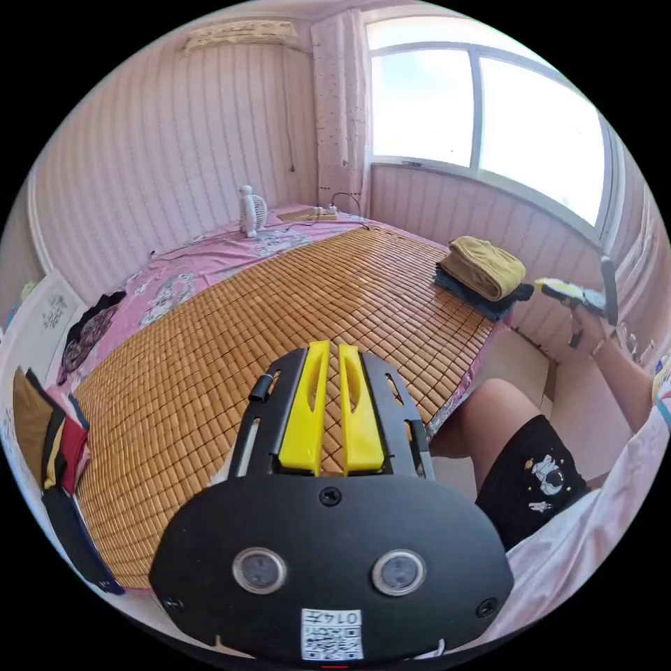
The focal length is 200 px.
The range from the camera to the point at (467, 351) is 515mm.
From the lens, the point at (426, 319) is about 607mm away.
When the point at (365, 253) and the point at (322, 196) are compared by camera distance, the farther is the point at (322, 196).
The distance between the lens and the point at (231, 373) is 492mm.
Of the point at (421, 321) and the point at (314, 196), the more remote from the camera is the point at (314, 196).
